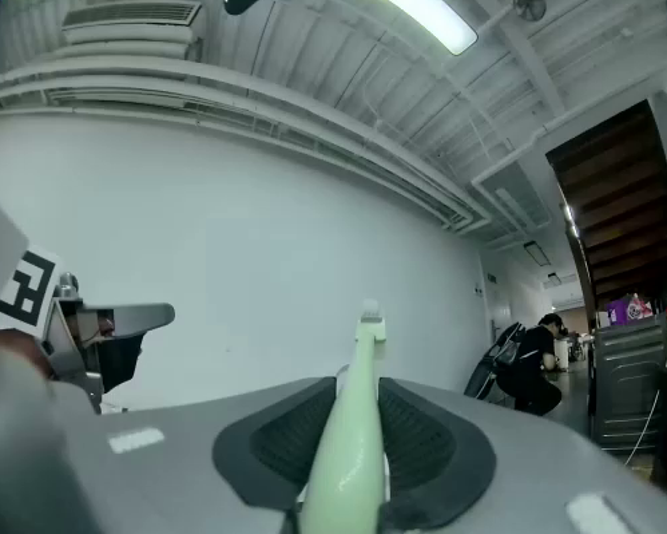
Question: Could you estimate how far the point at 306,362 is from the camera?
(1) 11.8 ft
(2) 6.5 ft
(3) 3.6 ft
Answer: (3)

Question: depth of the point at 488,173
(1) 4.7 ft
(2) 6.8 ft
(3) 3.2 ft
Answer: (1)

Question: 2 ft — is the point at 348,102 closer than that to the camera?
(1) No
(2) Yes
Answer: (1)

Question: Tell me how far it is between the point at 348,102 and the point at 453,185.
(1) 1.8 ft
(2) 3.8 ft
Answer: (2)

